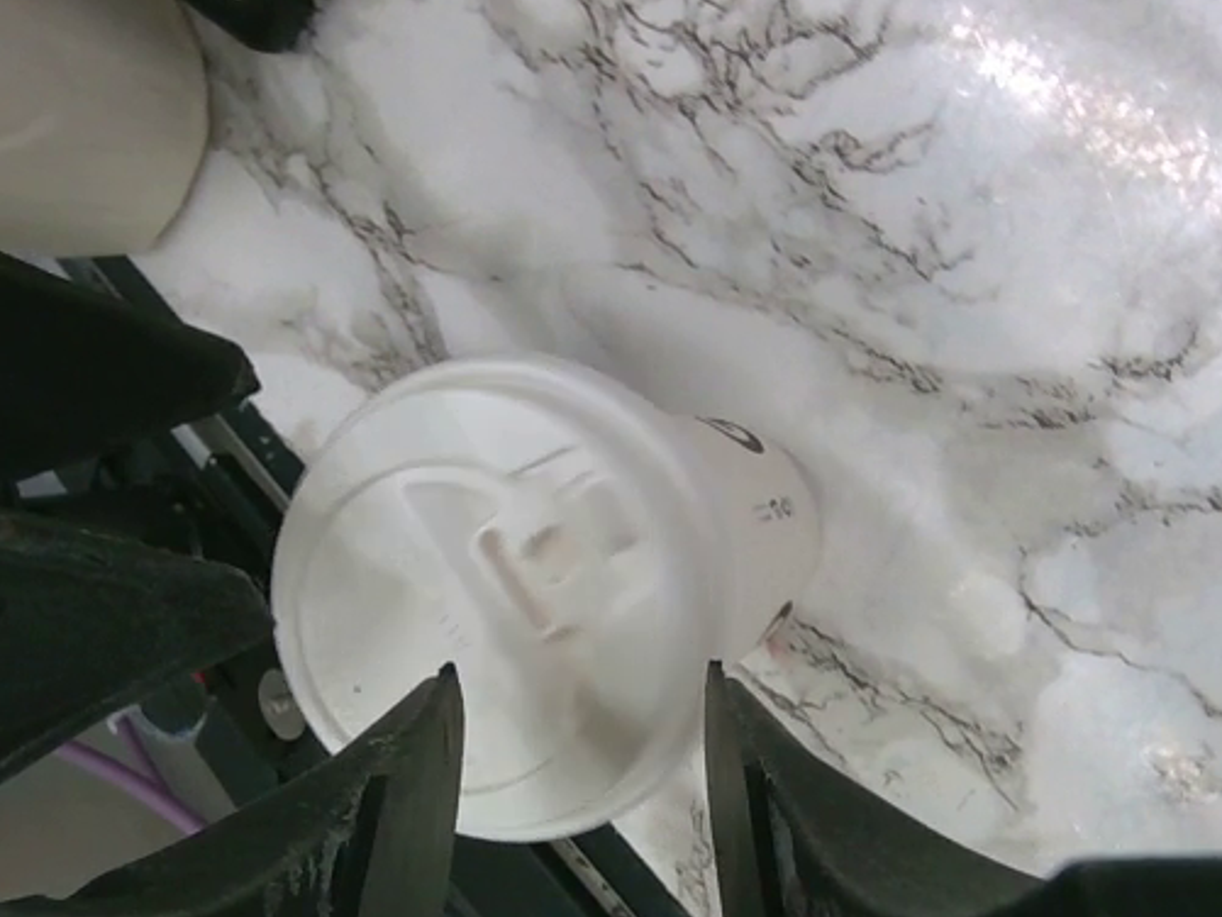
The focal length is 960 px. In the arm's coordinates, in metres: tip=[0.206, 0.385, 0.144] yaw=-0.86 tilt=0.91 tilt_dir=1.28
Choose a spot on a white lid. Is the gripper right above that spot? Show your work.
White lid: at (498, 523)
Spot straight below the gripper: (603, 689)
Gap right in the image ≈ -0.017 m
Gap up in the image ≈ 0.026 m
Image right, in the arm's axes = (cos(yaw), sin(yaw)) = (cos(-0.86), sin(-0.86)) = (0.652, -0.758)
Image up, in the arm's axes = (-sin(yaw), cos(yaw)) = (0.758, 0.652)
Move = gap right × image right + gap up × image up = -0.017 × (0.652, -0.758) + 0.026 × (0.758, 0.652) = (0.009, 0.030) m
Goal = tip + move = (0.206, 0.385) + (0.009, 0.030) = (0.215, 0.415) m
Distance to move = √(0.009² + 0.030²) = 0.031 m
Lined up (within 0.02 m)? 0.031 ≥ 0.02, so no
